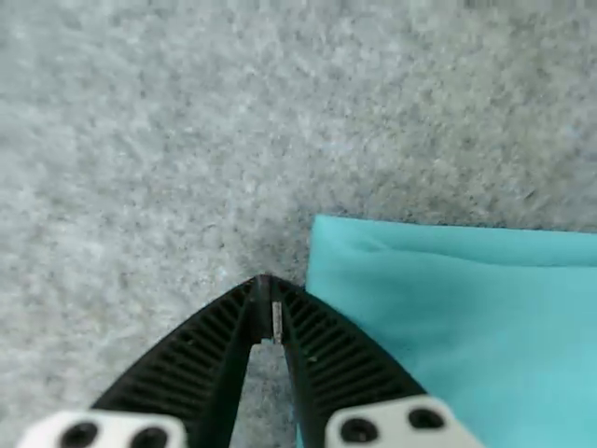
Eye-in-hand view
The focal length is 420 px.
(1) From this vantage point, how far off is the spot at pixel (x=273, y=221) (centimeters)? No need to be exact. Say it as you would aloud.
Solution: Eleven centimetres.
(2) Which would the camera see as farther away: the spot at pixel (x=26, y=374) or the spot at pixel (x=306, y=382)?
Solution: The spot at pixel (x=26, y=374).
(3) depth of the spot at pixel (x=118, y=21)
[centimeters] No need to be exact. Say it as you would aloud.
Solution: Ten centimetres.
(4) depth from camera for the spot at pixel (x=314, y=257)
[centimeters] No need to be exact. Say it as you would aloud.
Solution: Twelve centimetres.
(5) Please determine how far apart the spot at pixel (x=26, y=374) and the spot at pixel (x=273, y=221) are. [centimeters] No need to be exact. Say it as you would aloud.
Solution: Eight centimetres.
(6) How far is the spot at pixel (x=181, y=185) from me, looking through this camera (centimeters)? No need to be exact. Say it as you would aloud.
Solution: Eleven centimetres.
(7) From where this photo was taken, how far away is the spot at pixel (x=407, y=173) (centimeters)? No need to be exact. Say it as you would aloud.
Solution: Eleven centimetres.
